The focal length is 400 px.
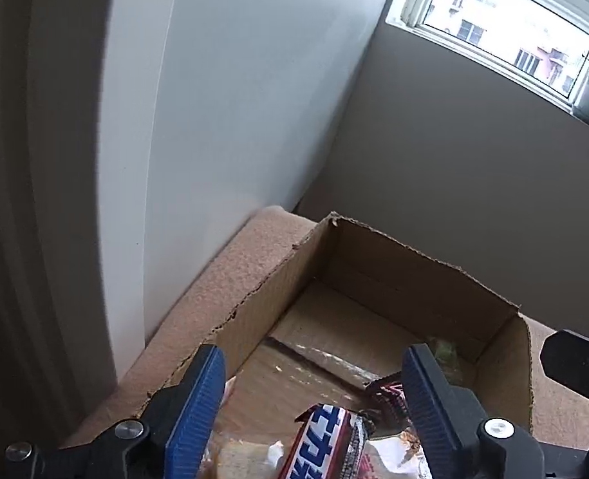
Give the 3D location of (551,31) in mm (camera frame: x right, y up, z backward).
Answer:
(931, 776, -1082)

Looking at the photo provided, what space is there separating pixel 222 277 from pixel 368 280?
112mm

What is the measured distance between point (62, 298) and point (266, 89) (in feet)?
0.661

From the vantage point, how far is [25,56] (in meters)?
0.102

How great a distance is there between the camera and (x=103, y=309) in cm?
16.1

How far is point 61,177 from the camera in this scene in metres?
0.124

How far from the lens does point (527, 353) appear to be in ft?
0.718

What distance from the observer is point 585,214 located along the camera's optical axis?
2.165 feet

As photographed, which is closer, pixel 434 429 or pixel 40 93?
pixel 434 429

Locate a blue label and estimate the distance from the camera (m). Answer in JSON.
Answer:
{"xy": [322, 467], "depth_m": 0.138}

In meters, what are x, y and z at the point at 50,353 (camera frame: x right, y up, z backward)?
(-0.161, -0.073, -0.217)

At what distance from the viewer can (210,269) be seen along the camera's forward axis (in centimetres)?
30.9

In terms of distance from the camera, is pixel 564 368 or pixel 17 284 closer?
pixel 564 368

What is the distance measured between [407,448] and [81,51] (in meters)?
0.213

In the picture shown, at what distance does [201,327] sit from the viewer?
256 millimetres

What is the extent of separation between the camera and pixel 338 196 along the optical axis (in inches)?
32.56

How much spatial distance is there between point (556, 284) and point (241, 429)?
836 millimetres

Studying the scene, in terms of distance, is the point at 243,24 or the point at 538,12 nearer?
the point at 243,24
